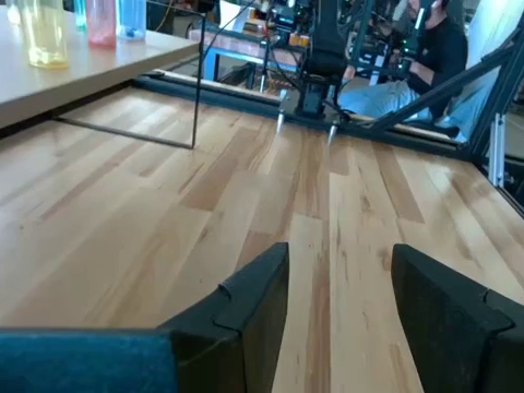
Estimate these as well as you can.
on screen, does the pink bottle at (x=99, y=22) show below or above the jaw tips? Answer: above
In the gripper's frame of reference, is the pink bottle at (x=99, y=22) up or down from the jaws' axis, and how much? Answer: up: 3.8 in
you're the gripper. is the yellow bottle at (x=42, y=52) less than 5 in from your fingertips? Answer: no
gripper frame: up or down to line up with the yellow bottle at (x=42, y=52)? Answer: up
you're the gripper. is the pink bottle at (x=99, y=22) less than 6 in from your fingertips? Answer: no
